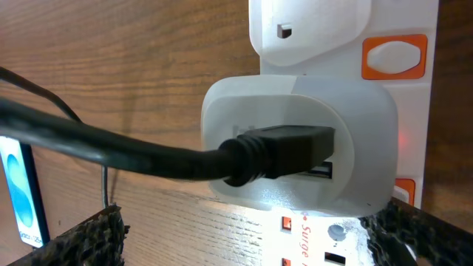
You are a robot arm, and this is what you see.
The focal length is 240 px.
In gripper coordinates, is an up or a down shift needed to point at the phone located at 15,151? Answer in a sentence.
In the gripper's own frame, pointing straight at the phone located at 15,151 requires the gripper to move down.
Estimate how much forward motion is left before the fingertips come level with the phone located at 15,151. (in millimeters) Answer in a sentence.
For the fingertips to be even with the phone located at 15,151, the arm must advance 193 millimeters.
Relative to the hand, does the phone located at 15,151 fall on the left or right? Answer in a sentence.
From the hand's current position, the phone located at 15,151 is to the left.
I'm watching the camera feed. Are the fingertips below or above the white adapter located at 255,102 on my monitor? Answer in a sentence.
In the image, the fingertips are below the white adapter located at 255,102.
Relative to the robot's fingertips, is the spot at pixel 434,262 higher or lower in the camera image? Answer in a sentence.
The spot at pixel 434,262 is lower in the camera image.
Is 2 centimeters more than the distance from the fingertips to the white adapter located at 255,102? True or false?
false
